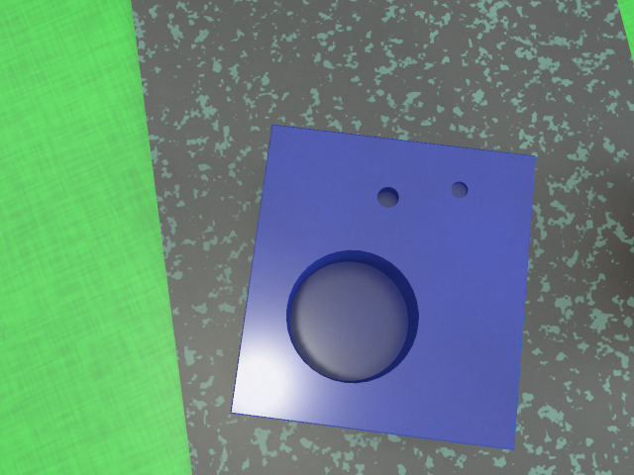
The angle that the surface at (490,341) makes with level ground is 0 deg.
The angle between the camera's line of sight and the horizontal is 80 deg.
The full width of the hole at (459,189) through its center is 7 mm.
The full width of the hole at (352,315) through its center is 51 mm.
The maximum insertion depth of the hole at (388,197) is 7 mm.
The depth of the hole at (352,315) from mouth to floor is 32 mm.
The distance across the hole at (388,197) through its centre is 9 mm.
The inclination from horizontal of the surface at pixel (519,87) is 0 deg.
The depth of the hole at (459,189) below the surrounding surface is 3 mm.
